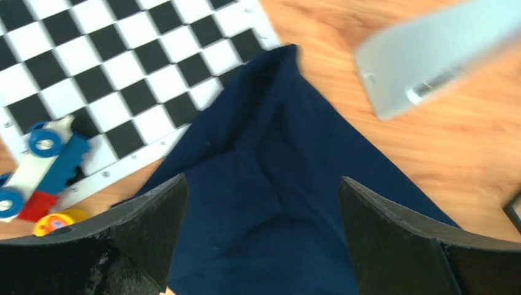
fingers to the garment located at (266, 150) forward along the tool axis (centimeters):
12
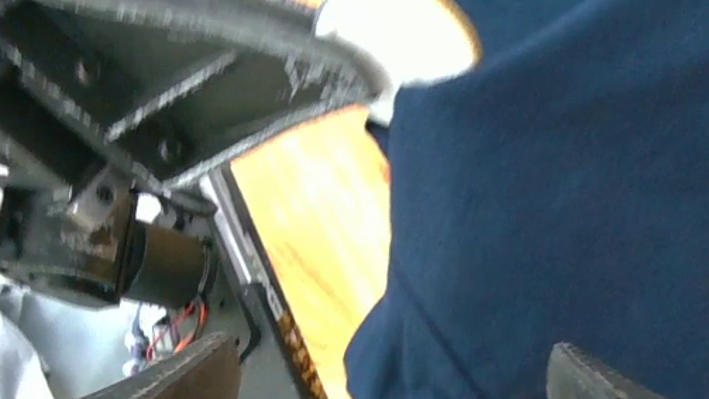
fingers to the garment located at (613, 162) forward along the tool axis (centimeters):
5
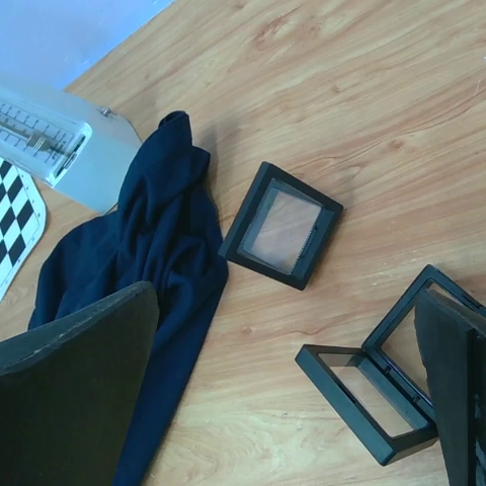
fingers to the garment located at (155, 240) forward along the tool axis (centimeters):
16
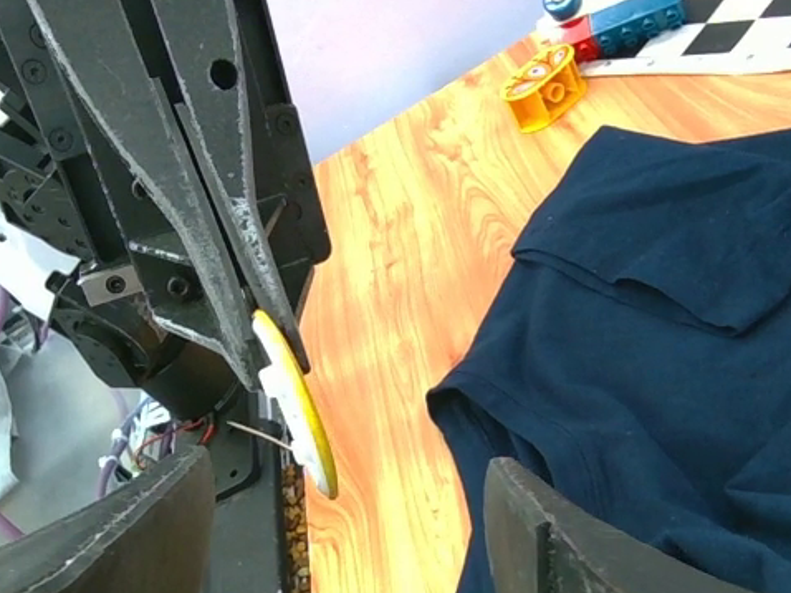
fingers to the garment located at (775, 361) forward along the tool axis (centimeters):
13
